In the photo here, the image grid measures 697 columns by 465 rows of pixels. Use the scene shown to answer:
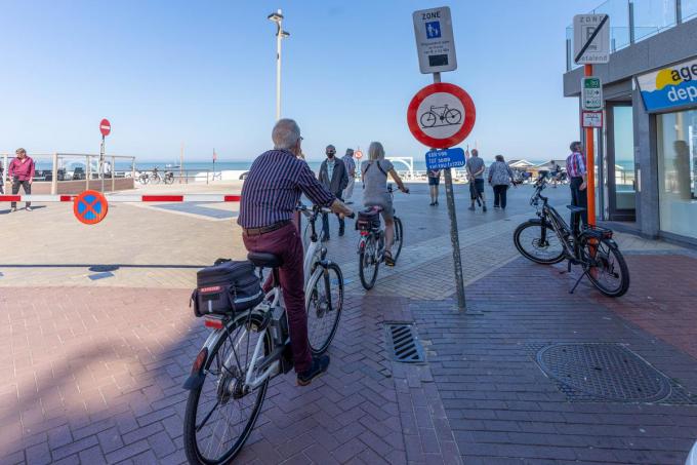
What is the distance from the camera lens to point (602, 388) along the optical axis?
3.24 meters

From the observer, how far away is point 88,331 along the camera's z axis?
439 cm

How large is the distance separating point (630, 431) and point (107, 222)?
1269cm

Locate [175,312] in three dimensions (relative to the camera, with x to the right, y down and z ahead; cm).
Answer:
(-193, 89, 498)

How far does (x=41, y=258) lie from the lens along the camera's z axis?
25.2ft

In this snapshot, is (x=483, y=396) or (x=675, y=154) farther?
(x=675, y=154)

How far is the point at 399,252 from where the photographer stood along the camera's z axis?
24.0 ft

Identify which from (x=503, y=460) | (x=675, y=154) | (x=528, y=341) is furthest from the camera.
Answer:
(x=675, y=154)

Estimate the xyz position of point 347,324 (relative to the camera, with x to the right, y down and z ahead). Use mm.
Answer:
(-5, 950, 4586)

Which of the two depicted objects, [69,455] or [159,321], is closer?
[69,455]

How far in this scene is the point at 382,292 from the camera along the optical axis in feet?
18.8

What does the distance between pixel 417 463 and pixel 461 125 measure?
337cm

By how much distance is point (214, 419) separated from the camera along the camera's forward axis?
253 cm

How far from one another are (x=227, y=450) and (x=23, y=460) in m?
1.15

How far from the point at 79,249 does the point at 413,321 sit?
691cm

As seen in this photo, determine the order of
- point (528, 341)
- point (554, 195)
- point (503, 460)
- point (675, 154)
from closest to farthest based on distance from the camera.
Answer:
point (503, 460)
point (528, 341)
point (675, 154)
point (554, 195)

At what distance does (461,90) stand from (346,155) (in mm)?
7746

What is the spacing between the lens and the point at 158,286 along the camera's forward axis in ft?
19.8

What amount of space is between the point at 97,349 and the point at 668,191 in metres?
9.76

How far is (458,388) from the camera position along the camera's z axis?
3293 mm

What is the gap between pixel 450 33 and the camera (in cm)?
471

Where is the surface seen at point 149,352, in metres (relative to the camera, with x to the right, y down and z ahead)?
(-1.75, 1.05, 3.92)

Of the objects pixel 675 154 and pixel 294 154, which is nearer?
pixel 294 154
